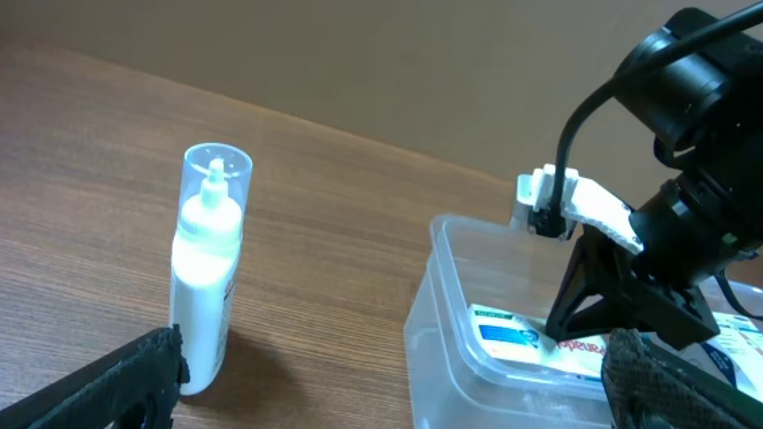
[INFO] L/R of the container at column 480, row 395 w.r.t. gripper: Right
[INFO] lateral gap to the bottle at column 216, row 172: 3 in to the left
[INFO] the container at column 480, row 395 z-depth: 8 in
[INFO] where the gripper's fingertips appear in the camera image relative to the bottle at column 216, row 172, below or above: Below
